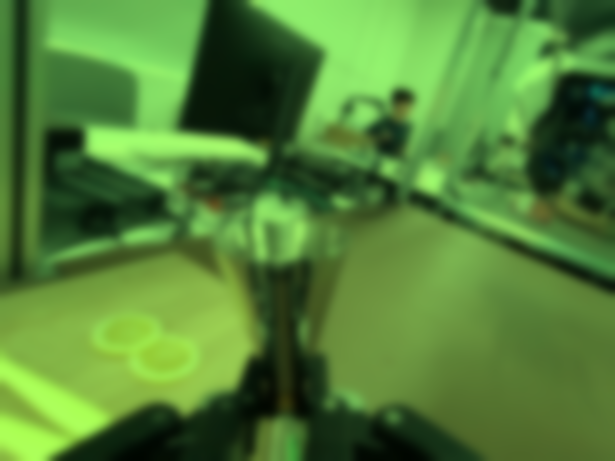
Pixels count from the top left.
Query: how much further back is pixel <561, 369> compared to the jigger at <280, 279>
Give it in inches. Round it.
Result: 19 inches
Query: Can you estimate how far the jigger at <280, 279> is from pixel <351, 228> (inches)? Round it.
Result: 33 inches
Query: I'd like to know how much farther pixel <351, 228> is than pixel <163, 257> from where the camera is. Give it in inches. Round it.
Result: 17 inches
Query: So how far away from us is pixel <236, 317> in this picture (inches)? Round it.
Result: 17 inches
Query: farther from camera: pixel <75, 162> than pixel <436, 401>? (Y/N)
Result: Y
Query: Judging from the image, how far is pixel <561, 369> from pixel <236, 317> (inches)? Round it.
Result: 20 inches
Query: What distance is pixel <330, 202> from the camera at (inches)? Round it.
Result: 42 inches
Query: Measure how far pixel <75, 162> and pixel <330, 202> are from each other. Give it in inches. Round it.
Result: 26 inches
